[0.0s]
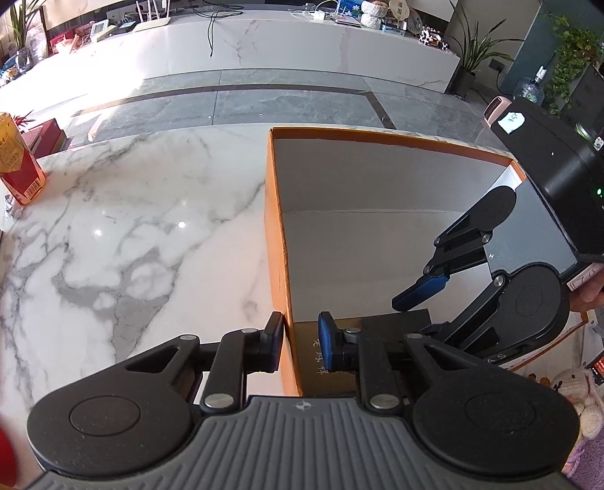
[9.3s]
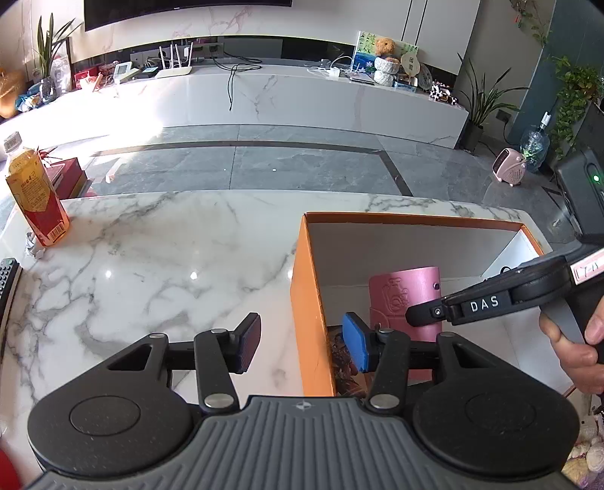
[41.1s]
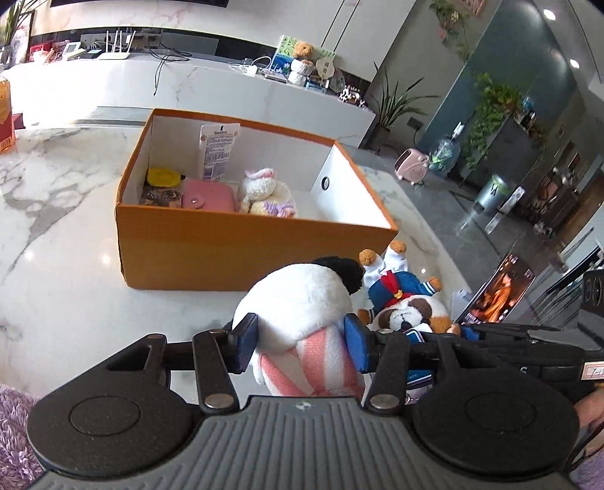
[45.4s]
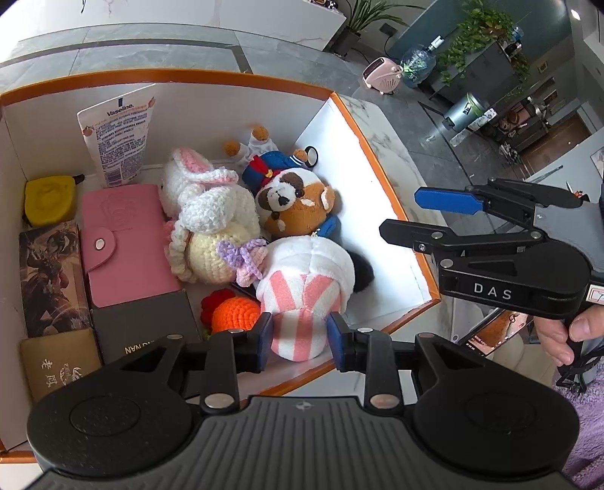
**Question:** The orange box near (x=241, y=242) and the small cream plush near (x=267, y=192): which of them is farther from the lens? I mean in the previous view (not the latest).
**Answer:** Of the orange box near (x=241, y=242) and the small cream plush near (x=267, y=192), the one sitting further away is the small cream plush.

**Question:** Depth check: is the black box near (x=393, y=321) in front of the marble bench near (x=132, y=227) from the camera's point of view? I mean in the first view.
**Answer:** yep

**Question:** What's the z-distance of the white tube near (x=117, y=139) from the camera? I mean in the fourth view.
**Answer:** The white tube near (x=117, y=139) has a depth from the camera of 16.1 centimeters.

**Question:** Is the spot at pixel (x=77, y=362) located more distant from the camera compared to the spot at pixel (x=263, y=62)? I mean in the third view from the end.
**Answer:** nope

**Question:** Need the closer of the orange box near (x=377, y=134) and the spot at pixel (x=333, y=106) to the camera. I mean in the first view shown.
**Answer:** Of the orange box near (x=377, y=134) and the spot at pixel (x=333, y=106), the camera is closer to the orange box near (x=377, y=134).

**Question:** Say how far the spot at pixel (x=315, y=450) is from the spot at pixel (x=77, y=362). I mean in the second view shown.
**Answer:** The segment joining the spot at pixel (x=315, y=450) and the spot at pixel (x=77, y=362) has a length of 30.9 centimeters.

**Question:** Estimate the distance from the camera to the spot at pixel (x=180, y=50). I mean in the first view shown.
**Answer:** The spot at pixel (x=180, y=50) appears at a camera distance of 105.7 centimeters.

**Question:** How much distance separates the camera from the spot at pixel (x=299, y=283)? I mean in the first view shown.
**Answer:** From the lens, the spot at pixel (x=299, y=283) is about 27.0 centimeters away.

